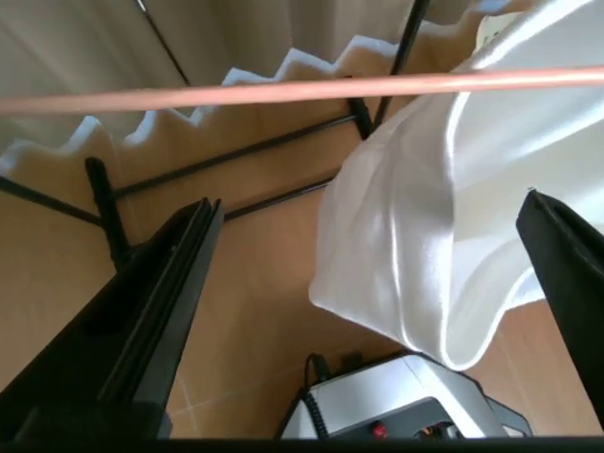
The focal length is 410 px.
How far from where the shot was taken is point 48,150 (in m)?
1.230

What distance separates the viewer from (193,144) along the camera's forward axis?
1224mm

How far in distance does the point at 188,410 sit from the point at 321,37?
104.4cm

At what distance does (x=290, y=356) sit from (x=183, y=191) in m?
0.545

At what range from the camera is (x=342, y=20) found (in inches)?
42.59

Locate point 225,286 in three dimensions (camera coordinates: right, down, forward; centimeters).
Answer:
(-20.3, 16.1, 112.2)

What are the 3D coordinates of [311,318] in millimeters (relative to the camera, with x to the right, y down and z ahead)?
(25, 246, 1090)

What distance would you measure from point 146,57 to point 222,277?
57.1 centimetres

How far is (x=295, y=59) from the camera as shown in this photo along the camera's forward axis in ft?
4.073

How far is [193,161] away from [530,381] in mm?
1098

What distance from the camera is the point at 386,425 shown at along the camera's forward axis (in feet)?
2.606

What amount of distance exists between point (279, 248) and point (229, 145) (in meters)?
0.343

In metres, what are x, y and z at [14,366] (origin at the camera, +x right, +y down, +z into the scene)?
(-0.729, 0.358, 1.100)

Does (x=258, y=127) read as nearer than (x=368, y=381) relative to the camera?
No

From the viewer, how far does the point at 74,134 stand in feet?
4.020

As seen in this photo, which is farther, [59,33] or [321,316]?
[321,316]

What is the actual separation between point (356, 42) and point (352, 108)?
217mm

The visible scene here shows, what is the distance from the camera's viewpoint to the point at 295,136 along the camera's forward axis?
1.207 metres

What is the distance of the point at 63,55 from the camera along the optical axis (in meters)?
0.901

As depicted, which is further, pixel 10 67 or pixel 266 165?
pixel 266 165

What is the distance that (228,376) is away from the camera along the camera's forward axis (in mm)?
1063
